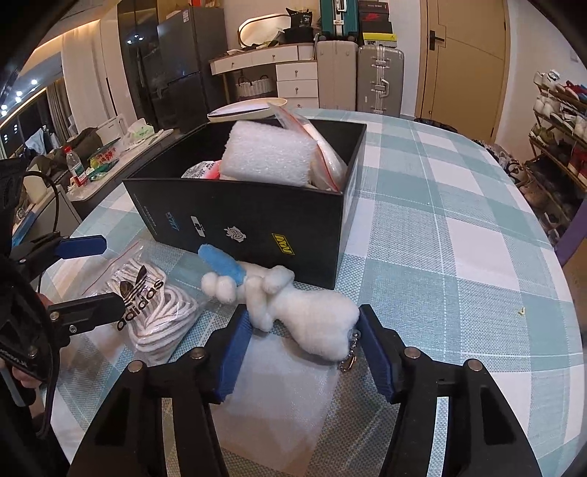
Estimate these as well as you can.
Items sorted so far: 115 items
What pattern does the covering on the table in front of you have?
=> Blue and white checks
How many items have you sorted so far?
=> I have sorted 115 items so far.
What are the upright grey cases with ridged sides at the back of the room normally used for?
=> Carrying belongings when travelling
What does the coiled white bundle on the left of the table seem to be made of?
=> It seems to be made of white cord or rope.
Depth reading at the spot located at (268,154)?
=> 84 mm
distance camera the plush toy located at (308,319)
=> 107 mm
The checked desk located at (459,228) is how far from the camera?
=> 181 mm
The black box located at (257,228) and the spot located at (268,154): distance?
=> 49 mm
